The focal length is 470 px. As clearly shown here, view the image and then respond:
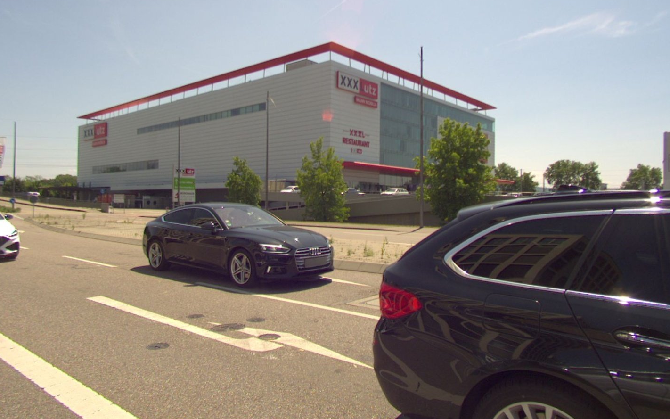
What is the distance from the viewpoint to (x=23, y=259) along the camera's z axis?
11365 mm

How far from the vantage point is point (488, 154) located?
3330cm

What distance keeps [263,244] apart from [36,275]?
16.2 ft

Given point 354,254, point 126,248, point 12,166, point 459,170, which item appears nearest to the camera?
point 354,254

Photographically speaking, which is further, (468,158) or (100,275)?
(468,158)

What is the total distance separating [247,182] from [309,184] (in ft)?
29.9

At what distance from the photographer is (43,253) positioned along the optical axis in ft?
42.1

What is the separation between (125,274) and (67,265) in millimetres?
2231

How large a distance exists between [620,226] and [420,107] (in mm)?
29682

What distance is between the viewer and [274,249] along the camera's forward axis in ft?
24.7

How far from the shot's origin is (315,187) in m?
42.0

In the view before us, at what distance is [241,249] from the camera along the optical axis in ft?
26.2

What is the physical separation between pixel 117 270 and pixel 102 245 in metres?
6.81

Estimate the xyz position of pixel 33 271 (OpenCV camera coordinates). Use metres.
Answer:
(-6.21, 1.24, 9.36)

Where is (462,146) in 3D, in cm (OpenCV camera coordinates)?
(924, -449, 3476)

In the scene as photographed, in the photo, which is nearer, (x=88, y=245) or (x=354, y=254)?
(x=354, y=254)

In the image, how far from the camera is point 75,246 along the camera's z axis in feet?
49.8

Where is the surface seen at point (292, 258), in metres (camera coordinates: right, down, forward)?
(-0.70, 0.78, 7.60)

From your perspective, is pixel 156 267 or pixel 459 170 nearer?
pixel 156 267

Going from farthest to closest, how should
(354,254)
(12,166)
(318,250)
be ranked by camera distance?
(12,166) > (354,254) > (318,250)

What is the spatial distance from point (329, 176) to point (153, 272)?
32837mm

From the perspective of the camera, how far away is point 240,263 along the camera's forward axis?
7646 millimetres

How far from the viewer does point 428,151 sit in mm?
35273
